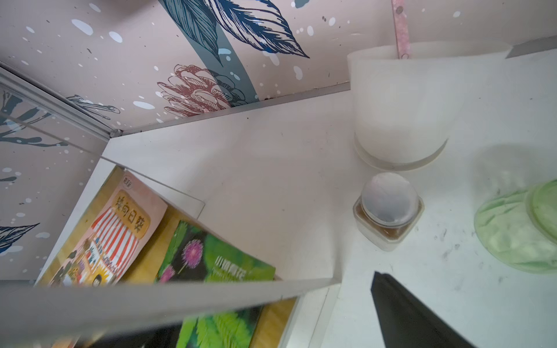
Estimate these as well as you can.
### How far from the camera would you say the small jar at [389, 210] is? [millimeters] A rough figure will do.
roughly 159 millimeters

### Give me the range from the camera to point [143, 229]. [millimeters] A rough figure will do.
roughly 184 millimeters

### which one is more distant the panel at [151, 297] or the white cup at [403, 105]
the white cup

### is the camera less than 200 millimeters away from point [243, 91]
(Y/N)
N

### What depth does the camera see point [257, 70] at? [millimeters] A rough figure will do.
roughly 429 millimeters

### Point [130, 233] or point [349, 287], which one's closer?
point [130, 233]

